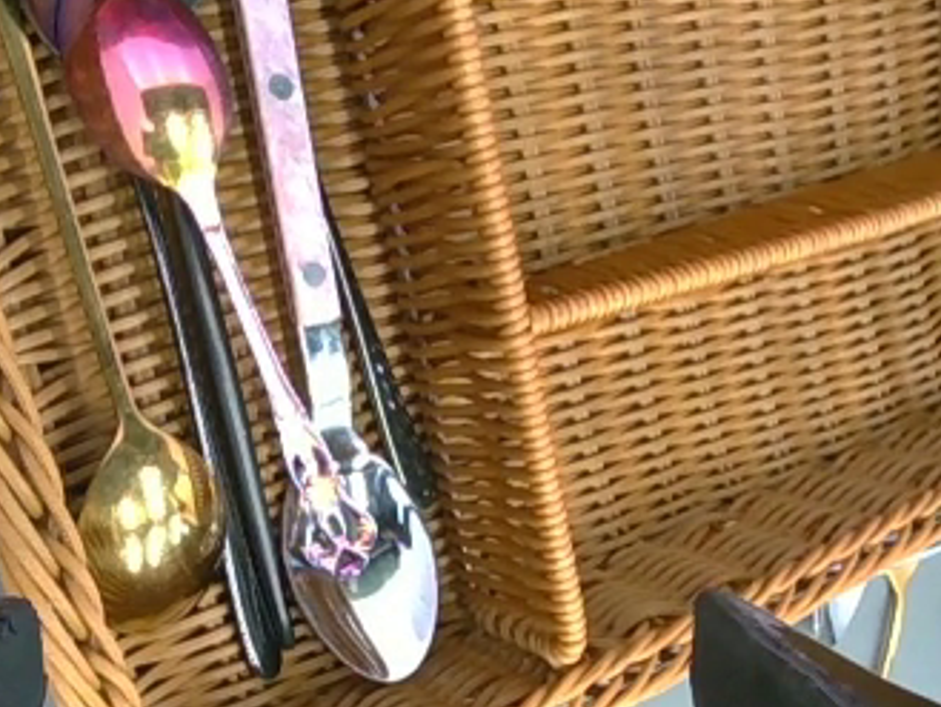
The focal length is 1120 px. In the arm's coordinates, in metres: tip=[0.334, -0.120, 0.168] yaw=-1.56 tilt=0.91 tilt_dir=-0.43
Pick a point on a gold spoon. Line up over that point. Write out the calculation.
Gold spoon: pixel (153, 519)
Going straight down, the gripper lands at: (98, 523)
Offset right in the picture ~ 0.013 m
Offset up in the picture ~ 0.000 m
Picture right, in the arm's axes = (cos(yaw), sin(yaw)) = (cos(-1.56), sin(-1.56)) = (0.011, -1.000)
Picture up, in the arm's axes = (-sin(yaw), cos(yaw)) = (1.000, 0.011)
Move = offset right * picture right + offset up * picture up = 0.013 * (0.011, -1.000) + 0.000 * (1.000, 0.011) = (0.000, -0.013) m
Goal = tip + move = (0.334, -0.120) + (0.000, -0.013) = (0.334, -0.133) m
Length of the move = sqrt(0.000**2 + (-0.013)**2) = 0.013 m
Lined up to begin with (within 0.02 m)? 0.013 < 0.02, so yes
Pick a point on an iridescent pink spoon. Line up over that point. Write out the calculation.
Iridescent pink spoon: pixel (147, 75)
Going straight down, the gripper lands at: (98, 523)
Offset right in the picture ~ 0.007 m
Offset up in the picture ~ 0.100 m
Picture right, in the arm's axes = (cos(yaw), sin(yaw)) = (cos(-1.56), sin(-1.56)) = (0.011, -1.000)
Picture up, in the arm's axes = (-sin(yaw), cos(yaw)) = (1.000, 0.011)
Move = offset right * picture right + offset up * picture up = 0.007 * (0.011, -1.000) + 0.100 * (1.000, 0.011) = (0.100, -0.006) m
Goal = tip + move = (0.334, -0.120) + (0.100, -0.006) = (0.434, -0.126) m
Length of the move = sqrt(0.100**2 + (-0.006)**2) = 0.100 m
Lined up to begin with (within 0.02 m)? 0.100 >= 0.02, so no
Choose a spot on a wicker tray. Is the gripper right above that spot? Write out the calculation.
Wicker tray: pixel (730, 98)
Going straight down, the gripper lands at: (98, 523)
Offset right in the picture ~ 0.210 m
Offset up in the picture ~ 0.125 m
Picture right, in the arm's axes = (cos(yaw), sin(yaw)) = (cos(-1.56), sin(-1.56)) = (0.011, -1.000)
Picture up, in the arm's axes = (-sin(yaw), cos(yaw)) = (1.000, 0.011)
Move = offset right * picture right + offset up * picture up = 0.210 * (0.011, -1.000) + 0.125 * (1.000, 0.011) = (0.127, -0.209) m
Goal = tip + move = (0.334, -0.120) + (0.127, -0.209) = (0.461, -0.329) m
Length of the move = sqrt(0.127**2 + (-0.209)**2) = 0.245 m
Lined up (within 0.02 m)? 0.245 >= 0.02, so no
